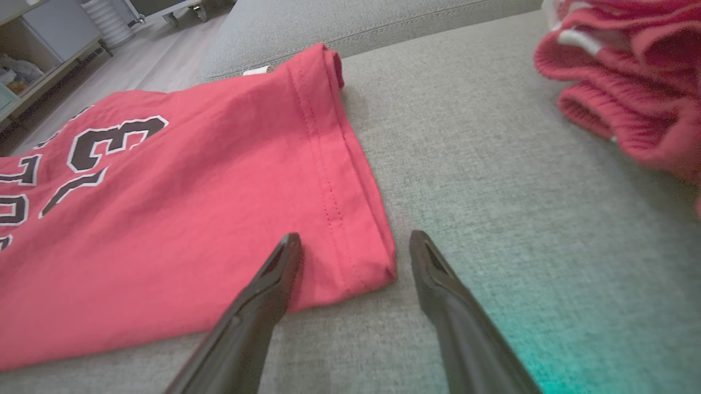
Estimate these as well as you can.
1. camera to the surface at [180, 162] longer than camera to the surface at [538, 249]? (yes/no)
Yes
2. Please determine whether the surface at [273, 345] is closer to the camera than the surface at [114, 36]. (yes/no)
Yes
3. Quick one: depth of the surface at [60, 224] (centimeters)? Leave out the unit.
13.8
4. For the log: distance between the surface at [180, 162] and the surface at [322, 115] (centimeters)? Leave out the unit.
7.4
